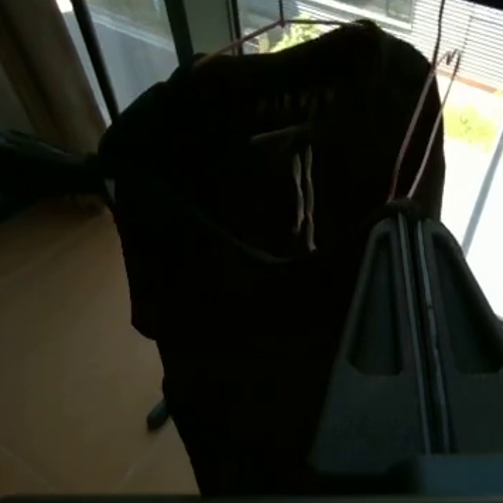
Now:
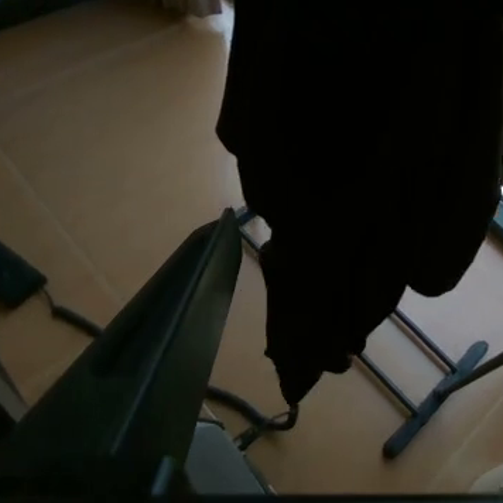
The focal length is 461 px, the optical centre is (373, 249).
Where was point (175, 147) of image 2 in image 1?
[108, 332]
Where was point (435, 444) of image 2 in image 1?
out of view
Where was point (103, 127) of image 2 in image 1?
[31, 333]
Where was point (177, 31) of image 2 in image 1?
[96, 223]
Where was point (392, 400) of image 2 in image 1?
out of view
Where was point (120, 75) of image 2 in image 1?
[42, 279]
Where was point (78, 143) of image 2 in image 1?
[7, 356]
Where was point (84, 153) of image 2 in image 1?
[14, 364]
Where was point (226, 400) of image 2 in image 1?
out of view
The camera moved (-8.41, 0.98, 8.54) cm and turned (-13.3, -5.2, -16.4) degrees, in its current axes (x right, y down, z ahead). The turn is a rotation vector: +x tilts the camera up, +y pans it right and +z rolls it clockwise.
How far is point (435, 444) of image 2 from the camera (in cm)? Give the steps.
Match in image 1: out of view, so can't triangulate
Depth ≈ 121.3 cm
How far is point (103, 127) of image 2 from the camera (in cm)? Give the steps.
Match in image 1: (31, 333)
Lens distortion: too large to triangulate
Depth ≈ 136.0 cm
